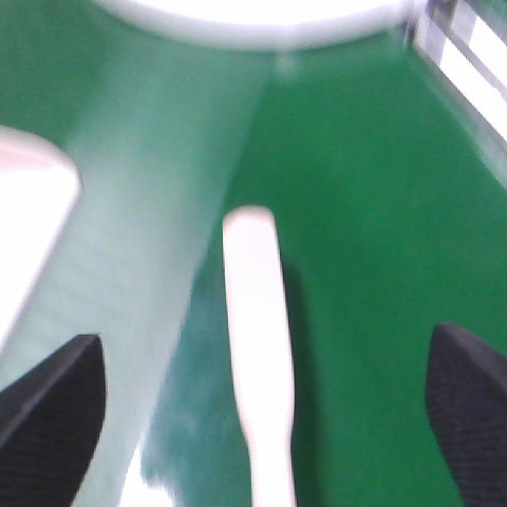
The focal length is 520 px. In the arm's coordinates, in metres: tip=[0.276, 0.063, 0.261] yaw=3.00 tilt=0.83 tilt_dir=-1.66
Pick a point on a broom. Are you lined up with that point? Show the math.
Broom: at (258, 317)
Spot straight below the gripper: (275, 444)
Error right in the picture ≈ -0.011 m
Error up in the picture ≈ 0.077 m
Picture right, in the arm's axes = (cos(yaw), sin(yaw)) = (cos(3.00), sin(3.00)) = (-0.990, 0.141)
Picture up, in the arm's axes = (-sin(yaw), cos(yaw)) = (-0.141, -0.990)
Move = error right * picture right + error up * picture up = -0.011 * (-0.990, 0.141) + 0.077 * (-0.141, -0.990) = (0.000, -0.078) m
New position = tip + move = (0.276, 0.063) + (0.000, -0.078) = (0.276, -0.015) m
Distance to move = sqrt(0.000^2 + (-0.078)^2) = 0.078 m
Lined up (within 0.02 m)? 0.078 >= 0.02, so no
